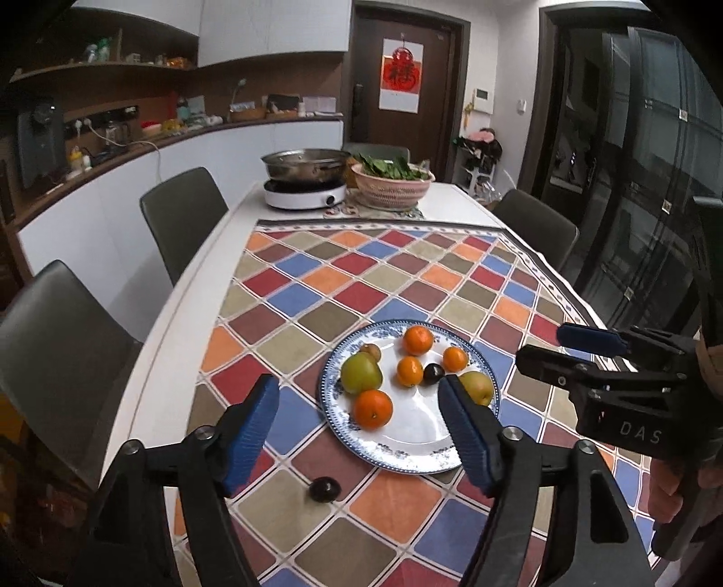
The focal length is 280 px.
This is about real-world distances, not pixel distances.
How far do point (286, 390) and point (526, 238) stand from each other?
811 mm

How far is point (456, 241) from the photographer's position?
64.7 cm

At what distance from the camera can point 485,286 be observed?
504 millimetres

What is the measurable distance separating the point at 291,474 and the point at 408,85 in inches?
98.93

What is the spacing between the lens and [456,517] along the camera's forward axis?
20.0 centimetres

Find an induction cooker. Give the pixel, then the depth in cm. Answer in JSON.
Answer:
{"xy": [305, 195], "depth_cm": 68.2}

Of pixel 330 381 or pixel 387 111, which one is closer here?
pixel 330 381

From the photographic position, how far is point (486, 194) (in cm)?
178.6

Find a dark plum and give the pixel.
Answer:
(434, 374)

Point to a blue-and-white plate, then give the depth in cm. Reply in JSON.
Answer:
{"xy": [407, 456], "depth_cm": 24.5}

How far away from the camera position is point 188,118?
56.32 inches

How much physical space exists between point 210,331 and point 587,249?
1797 millimetres

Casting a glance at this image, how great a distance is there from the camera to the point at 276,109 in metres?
1.51

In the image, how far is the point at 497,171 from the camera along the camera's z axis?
5.981 ft

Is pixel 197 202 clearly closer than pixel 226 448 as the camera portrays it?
No

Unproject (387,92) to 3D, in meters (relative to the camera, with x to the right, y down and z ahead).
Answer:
(0.231, -1.733, 1.747)

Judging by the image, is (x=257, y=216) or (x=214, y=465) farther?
(x=257, y=216)

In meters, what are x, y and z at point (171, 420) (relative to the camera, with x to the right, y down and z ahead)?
(-0.222, 0.134, 0.255)

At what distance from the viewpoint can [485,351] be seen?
0.37m

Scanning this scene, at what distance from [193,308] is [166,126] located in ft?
5.70
